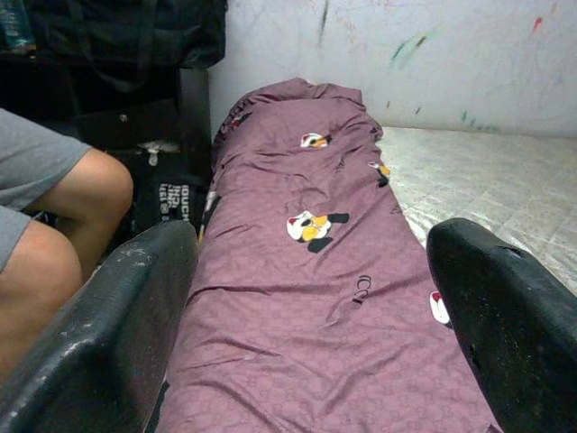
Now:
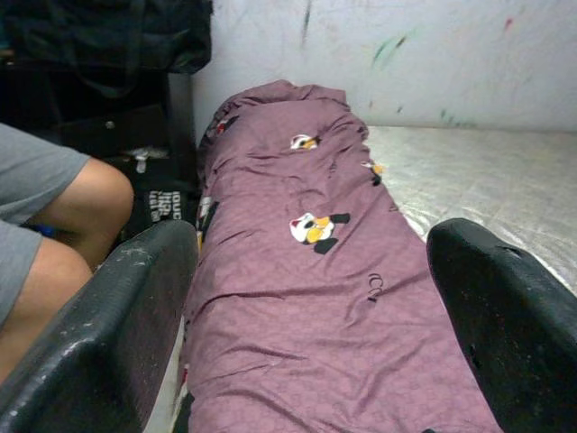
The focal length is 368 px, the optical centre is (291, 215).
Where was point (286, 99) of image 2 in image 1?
[300, 97]
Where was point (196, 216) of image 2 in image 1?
[202, 210]
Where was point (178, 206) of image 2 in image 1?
[187, 199]
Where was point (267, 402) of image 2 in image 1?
[234, 396]
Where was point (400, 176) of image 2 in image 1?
[410, 178]
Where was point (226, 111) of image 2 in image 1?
[241, 108]
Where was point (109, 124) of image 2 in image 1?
[123, 117]
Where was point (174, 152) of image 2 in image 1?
[185, 147]
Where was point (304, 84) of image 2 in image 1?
[320, 82]
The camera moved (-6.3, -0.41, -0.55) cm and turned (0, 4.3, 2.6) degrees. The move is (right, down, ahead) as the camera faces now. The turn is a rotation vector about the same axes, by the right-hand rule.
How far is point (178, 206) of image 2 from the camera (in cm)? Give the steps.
Match in image 1: (187, 199)
Lens distortion: small
Corrected for the turn = (187, 199) rotated by (0, -4.3, -2.6) degrees = (156, 204)
Parallax in x = 156 − 178 = -22 px
Pixels from centre = 156 − 291 = -135 px
Depth = (focal length × move right − pixels from centre × move ahead) ÷ parallax = (368 × (-6.3) − (-135) × (-0.55)) ÷ (-22) = (-2318.4 − 74.25) ÷ (-22) = -2392.65 ÷ (-22) = 108.8 cm
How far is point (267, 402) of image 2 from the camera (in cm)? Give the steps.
Match in image 1: (234, 396)
Lens distortion: small
Corrected for the turn = (234, 396) rotated by (0, -4.3, -2.6) degrees = (214, 402)
Parallax in x = 214 − 267 = -53 px
Pixels from centre = 214 − 291 = -77 px
Depth = (focal length × move right − pixels from centre × move ahead) ÷ parallax = (368 × (-6.3) − (-77) × (-0.55)) ÷ (-53) = (-2318.4 − 42.35) ÷ (-53) = -2360.75 ÷ (-53) = 44.5 cm
